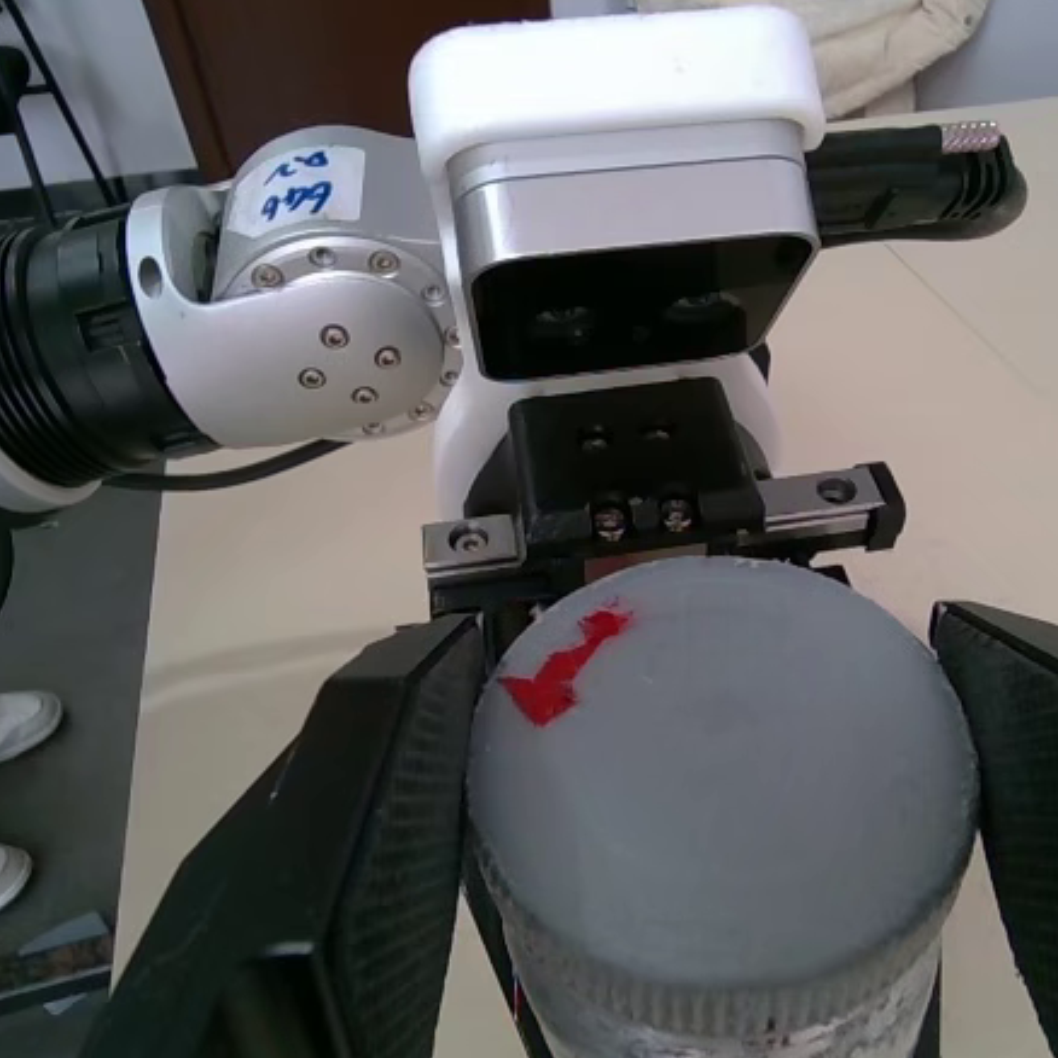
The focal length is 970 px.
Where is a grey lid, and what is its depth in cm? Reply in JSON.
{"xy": [740, 812], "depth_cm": 8.3}
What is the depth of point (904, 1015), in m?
0.089
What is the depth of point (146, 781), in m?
0.300
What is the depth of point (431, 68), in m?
0.102
